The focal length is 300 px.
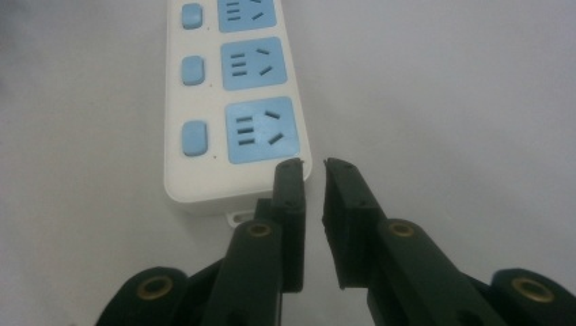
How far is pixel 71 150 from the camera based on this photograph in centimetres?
17.8

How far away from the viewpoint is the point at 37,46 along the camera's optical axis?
0.210m

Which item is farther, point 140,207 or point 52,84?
point 52,84

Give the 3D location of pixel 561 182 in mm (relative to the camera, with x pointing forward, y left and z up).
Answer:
(164, -153, -11)

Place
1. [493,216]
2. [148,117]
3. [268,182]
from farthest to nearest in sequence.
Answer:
[148,117], [493,216], [268,182]

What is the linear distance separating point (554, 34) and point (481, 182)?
0.133 m

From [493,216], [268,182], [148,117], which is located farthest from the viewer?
[148,117]

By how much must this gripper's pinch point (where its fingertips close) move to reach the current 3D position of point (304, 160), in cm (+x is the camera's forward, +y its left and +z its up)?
(2.8, 0.1, 0.7)

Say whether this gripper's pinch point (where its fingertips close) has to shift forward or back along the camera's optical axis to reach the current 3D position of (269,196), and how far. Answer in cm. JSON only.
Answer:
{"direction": "forward", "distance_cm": 2.9}

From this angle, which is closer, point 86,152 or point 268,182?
point 268,182

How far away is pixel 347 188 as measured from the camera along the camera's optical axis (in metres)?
0.083

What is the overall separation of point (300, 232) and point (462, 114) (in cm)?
15.7

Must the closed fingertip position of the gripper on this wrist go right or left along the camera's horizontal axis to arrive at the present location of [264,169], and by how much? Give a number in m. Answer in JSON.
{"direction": "left", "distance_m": 0.020}

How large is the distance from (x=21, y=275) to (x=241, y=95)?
0.146 metres

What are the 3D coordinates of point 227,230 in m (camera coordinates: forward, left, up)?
(0.157, 0.032, -0.036)

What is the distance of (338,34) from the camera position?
0.210 m

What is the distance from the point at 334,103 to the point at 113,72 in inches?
5.94

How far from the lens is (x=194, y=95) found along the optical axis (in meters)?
0.156

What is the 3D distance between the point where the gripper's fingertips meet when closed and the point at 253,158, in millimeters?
39

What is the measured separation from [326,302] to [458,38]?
0.195m

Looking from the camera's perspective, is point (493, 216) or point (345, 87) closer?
point (493, 216)

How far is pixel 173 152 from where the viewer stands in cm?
14.4

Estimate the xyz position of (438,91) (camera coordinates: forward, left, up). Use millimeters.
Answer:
(189, -97, 46)

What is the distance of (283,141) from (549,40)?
0.678ft

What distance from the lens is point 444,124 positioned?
179 mm

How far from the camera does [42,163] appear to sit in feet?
0.573

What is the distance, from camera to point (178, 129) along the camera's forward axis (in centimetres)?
14.9
